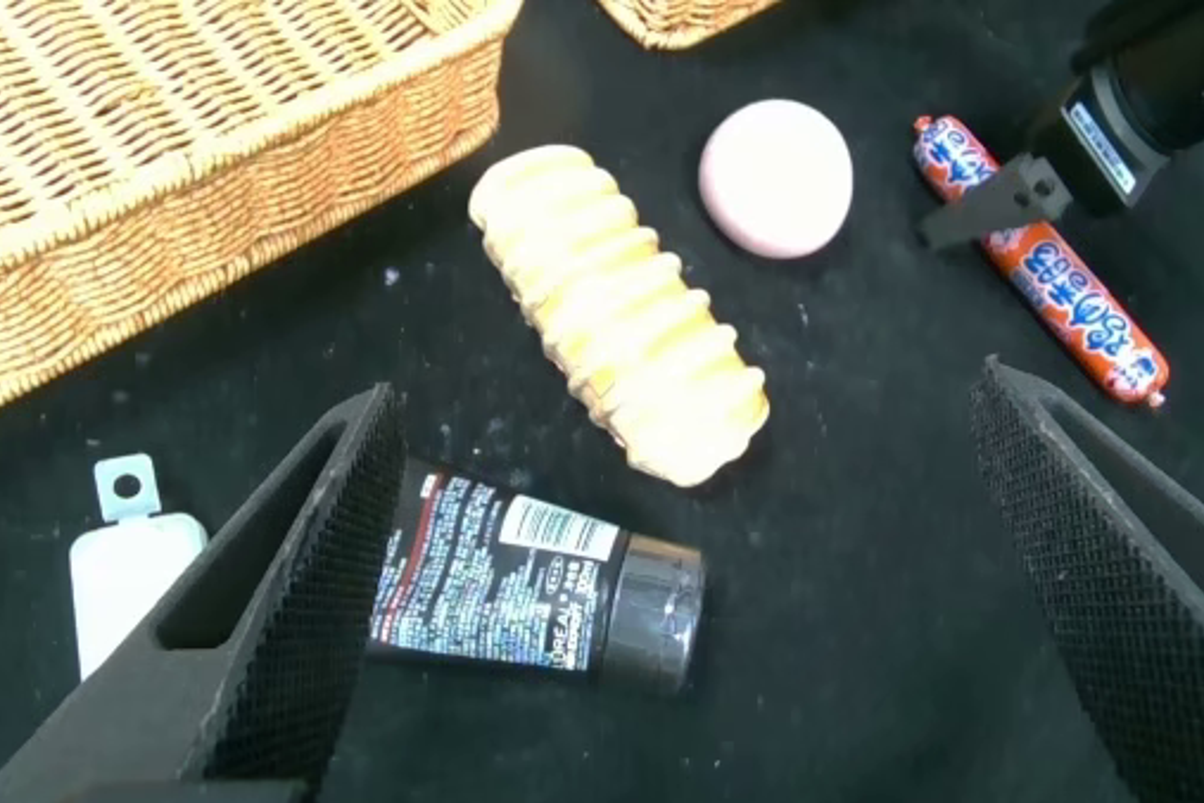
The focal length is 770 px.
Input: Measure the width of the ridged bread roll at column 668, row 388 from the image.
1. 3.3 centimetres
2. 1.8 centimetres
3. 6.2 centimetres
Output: 3.
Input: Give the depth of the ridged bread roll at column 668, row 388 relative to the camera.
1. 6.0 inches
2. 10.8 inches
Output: 2.
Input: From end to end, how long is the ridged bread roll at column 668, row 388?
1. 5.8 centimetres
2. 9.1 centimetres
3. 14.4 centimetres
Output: 3.
